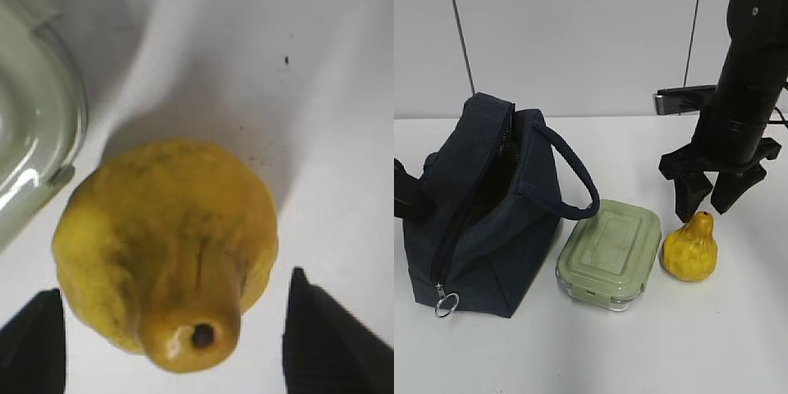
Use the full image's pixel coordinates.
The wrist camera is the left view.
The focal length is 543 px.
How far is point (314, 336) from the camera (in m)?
0.099
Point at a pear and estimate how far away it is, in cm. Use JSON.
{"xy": [154, 248], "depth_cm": 14.3}
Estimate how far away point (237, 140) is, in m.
0.196
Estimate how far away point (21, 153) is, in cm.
14.2
